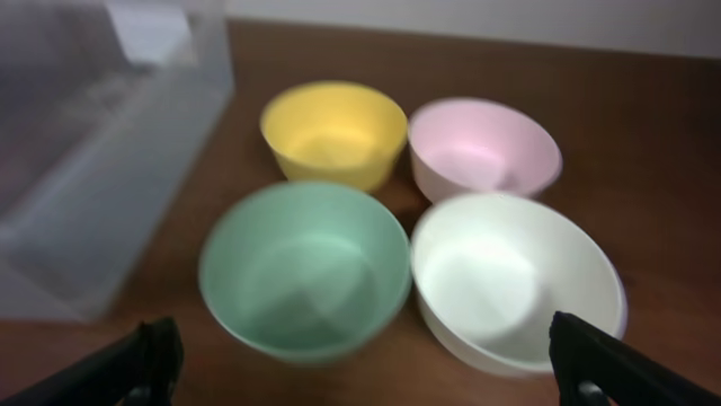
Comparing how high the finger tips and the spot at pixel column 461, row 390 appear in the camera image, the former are higher.
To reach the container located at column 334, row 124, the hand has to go left.
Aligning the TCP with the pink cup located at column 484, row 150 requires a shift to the right.
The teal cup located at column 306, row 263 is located 0.171 m from the end effector's fingertips.
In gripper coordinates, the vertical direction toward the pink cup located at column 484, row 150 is down.
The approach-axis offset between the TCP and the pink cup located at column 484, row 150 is 0.272 m.
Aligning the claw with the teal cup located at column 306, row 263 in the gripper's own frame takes 0.037 m left and 0.078 m down.
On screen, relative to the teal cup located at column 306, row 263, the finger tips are lower.
